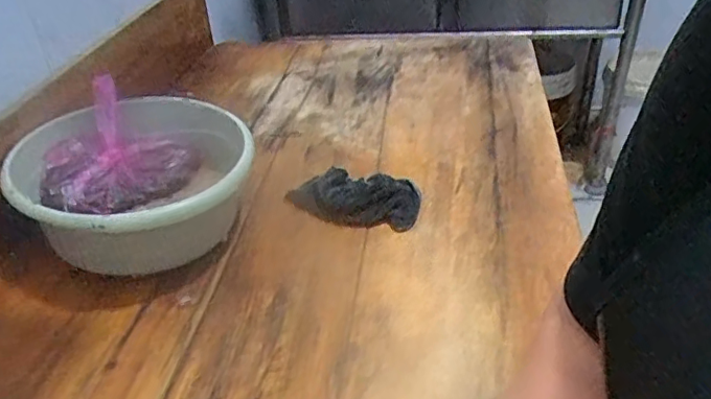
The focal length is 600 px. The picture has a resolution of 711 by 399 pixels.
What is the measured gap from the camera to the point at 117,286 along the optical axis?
0.838 meters

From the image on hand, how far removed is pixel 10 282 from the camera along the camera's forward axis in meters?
0.820

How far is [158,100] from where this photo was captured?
109.3cm

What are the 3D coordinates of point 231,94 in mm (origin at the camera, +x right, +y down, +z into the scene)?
(-287, -243, 1397)

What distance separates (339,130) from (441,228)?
0.406m

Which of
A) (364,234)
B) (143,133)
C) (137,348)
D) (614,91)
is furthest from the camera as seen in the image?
(614,91)

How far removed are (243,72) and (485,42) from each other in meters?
0.612

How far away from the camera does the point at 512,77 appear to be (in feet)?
4.356

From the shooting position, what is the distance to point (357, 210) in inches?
36.91

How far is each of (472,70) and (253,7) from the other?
1106mm

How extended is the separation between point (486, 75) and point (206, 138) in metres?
0.668

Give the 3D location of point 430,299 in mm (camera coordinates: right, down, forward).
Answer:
(98, 131, 793)

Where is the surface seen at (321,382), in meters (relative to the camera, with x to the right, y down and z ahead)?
(-0.039, 0.212, 0.696)

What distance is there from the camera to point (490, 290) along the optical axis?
0.776 m

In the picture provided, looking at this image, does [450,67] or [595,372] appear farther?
[450,67]

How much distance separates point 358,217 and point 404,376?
11.90 inches

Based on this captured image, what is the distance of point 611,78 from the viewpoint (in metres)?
2.207

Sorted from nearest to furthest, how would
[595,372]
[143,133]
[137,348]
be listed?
[595,372] < [137,348] < [143,133]

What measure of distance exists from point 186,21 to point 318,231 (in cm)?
92.5

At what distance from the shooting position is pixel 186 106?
3.535 feet

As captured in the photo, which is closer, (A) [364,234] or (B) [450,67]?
(A) [364,234]

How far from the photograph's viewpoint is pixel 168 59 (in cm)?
149.5

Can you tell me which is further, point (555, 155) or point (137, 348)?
point (555, 155)
